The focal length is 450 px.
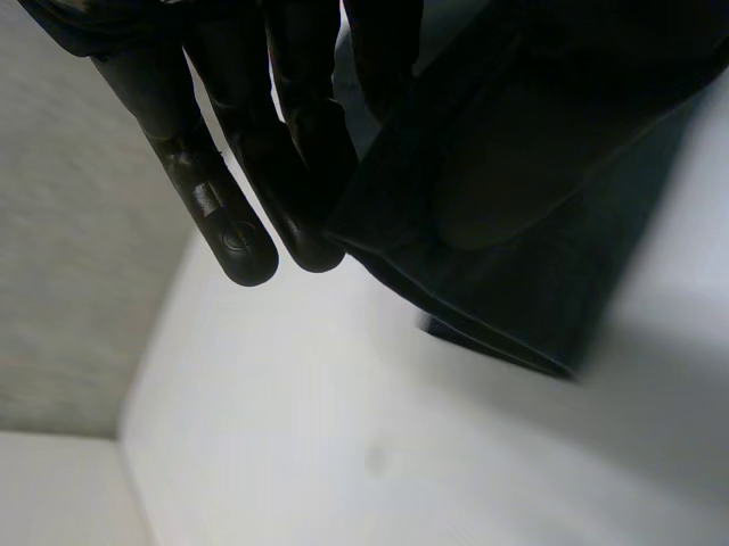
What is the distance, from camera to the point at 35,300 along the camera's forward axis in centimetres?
64.3

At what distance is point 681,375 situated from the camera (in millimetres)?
195

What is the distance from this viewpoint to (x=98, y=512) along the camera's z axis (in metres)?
0.536

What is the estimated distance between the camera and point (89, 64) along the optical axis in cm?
63.3

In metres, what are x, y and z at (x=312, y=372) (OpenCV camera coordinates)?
(-0.045, 0.082, 0.384)

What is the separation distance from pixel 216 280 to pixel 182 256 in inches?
6.87

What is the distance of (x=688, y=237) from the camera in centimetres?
21.2

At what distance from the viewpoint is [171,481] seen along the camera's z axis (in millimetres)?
519

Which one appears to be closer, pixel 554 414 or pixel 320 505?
pixel 554 414

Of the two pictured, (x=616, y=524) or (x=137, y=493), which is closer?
(x=616, y=524)

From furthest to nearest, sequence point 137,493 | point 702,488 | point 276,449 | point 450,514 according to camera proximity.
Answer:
point 137,493, point 276,449, point 450,514, point 702,488

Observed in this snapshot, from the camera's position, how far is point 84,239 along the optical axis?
665 mm

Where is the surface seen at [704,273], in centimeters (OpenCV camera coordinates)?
(15.5, -0.1, 20.2)

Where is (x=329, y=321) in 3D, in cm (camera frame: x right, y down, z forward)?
(-3.1, 3.9, 39.0)

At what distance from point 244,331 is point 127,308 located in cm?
32.5

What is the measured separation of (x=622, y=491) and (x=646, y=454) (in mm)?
20

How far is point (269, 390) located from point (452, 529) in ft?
0.756

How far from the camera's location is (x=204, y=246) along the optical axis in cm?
70.3

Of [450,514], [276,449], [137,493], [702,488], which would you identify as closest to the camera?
[702,488]

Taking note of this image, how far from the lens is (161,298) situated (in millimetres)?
745

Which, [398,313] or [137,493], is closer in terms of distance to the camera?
[398,313]

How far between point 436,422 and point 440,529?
5.8 cm

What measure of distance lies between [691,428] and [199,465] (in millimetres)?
453
